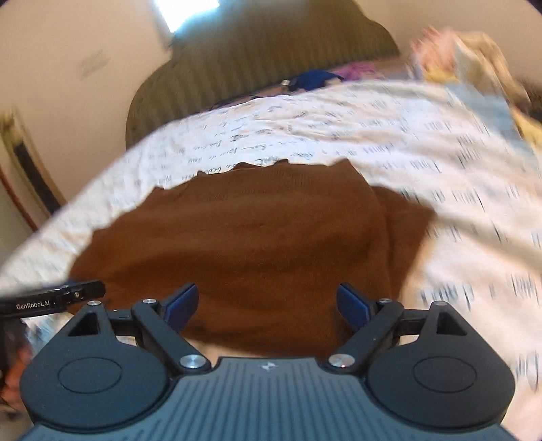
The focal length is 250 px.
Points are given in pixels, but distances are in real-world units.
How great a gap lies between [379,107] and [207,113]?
53.5cm

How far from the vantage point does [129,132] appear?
1.066 m

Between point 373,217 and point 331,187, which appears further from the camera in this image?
point 331,187

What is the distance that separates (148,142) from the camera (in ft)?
2.359

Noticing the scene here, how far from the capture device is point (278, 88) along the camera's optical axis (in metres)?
1.179

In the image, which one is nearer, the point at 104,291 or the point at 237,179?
the point at 104,291

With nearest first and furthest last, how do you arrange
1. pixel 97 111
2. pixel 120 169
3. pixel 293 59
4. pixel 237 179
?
pixel 237 179
pixel 120 169
pixel 97 111
pixel 293 59

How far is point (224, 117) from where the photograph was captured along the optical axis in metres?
0.674

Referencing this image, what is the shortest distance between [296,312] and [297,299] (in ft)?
0.038

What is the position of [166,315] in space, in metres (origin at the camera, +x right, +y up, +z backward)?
(-0.040, -0.035, -0.090)

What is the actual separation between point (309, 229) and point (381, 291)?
9.9 cm

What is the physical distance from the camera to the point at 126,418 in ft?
0.112

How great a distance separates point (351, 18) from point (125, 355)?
206.2cm

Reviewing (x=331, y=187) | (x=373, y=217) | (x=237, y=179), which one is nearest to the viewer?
(x=373, y=217)

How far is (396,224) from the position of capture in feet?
0.698

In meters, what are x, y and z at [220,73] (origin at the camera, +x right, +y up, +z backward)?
(-0.248, 0.802, -1.141)

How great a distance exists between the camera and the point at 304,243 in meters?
0.222

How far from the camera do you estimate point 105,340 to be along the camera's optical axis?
0.058 meters

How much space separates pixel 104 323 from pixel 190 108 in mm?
1309

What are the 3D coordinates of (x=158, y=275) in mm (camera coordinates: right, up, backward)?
(-113, -50, -243)

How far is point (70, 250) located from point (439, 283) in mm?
558

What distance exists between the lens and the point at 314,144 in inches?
15.97
